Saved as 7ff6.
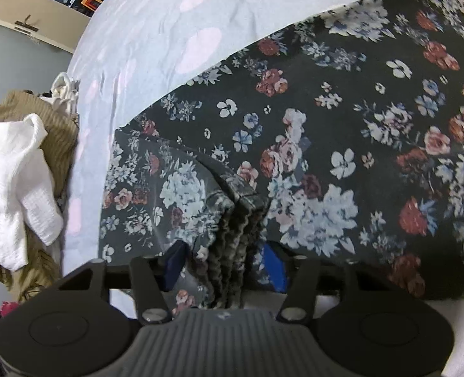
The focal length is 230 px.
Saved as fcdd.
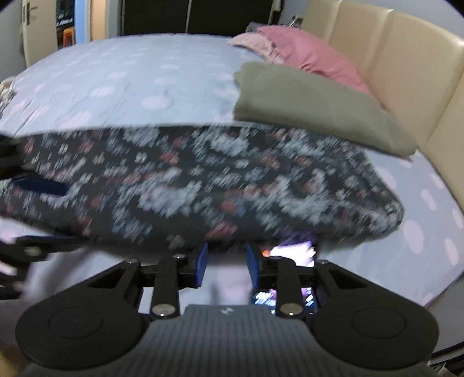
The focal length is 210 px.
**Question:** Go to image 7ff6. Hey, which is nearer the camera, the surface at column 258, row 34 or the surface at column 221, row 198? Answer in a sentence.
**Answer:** Of the surface at column 258, row 34 and the surface at column 221, row 198, the camera is closer to the surface at column 221, row 198.

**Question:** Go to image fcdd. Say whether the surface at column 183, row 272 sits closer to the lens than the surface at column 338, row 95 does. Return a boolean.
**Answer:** True

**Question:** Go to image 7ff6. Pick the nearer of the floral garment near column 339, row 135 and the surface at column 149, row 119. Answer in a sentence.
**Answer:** The nearer to the camera, of the floral garment near column 339, row 135 and the surface at column 149, row 119, is the floral garment near column 339, row 135.

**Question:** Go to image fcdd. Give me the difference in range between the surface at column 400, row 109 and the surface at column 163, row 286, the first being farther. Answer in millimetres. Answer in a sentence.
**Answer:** The depth gap between the surface at column 163, row 286 and the farther surface at column 400, row 109 is 567 millimeters.

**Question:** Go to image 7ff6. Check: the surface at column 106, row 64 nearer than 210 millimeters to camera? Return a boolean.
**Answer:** False

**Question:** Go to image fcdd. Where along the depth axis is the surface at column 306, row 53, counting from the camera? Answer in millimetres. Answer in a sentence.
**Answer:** The depth of the surface at column 306, row 53 is 653 millimeters.

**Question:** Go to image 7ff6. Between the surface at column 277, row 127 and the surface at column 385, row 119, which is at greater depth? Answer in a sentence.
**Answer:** Of the surface at column 277, row 127 and the surface at column 385, row 119, the one with the larger depth is the surface at column 277, row 127.

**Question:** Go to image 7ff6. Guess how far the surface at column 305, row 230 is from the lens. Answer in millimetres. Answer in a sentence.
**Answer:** From where the picture was taken, the surface at column 305, row 230 is about 150 millimeters away.

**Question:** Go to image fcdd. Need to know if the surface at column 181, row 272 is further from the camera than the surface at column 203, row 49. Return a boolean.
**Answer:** False

